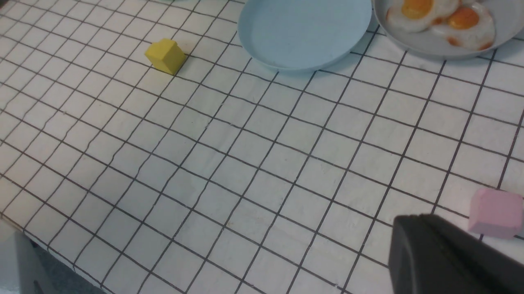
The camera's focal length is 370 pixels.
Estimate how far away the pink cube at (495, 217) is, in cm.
35.4
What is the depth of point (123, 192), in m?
0.487
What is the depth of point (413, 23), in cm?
49.2
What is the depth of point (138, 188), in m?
0.484
